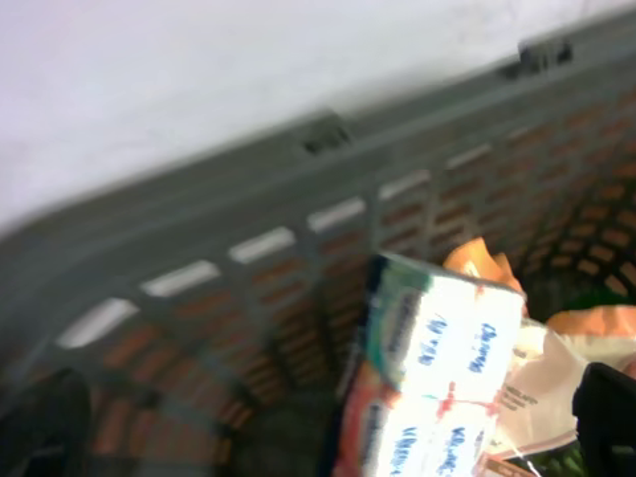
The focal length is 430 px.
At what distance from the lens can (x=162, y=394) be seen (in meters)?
0.238

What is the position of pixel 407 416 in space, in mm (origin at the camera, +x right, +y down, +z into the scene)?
(42, 83, 196)

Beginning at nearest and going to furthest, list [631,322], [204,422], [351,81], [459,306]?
1. [459,306]
2. [631,322]
3. [204,422]
4. [351,81]

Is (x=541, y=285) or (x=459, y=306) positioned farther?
(x=541, y=285)

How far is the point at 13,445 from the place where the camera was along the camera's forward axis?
0.075 m

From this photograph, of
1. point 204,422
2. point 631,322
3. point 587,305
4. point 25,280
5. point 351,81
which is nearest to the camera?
point 25,280

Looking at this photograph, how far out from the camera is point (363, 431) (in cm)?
20.5

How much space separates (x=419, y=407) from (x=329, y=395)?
17.1 centimetres

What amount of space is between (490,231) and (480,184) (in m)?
0.060

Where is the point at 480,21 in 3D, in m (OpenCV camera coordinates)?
(0.127, -0.170, 0.326)

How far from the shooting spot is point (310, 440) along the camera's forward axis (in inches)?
13.36

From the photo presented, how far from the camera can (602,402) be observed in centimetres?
8.1

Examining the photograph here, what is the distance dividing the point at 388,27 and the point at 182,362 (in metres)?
0.252

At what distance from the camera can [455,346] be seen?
19.5 cm

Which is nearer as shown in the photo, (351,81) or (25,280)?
(25,280)

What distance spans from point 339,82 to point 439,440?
0.242 metres

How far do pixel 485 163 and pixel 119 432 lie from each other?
0.737 ft

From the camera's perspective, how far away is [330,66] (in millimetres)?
299

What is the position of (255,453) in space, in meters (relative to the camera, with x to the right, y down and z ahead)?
(-0.048, 0.166, 0.336)

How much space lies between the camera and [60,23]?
21.9cm

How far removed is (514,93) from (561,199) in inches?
5.17

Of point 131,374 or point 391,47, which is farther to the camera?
point 391,47

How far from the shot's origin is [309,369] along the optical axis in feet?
1.088
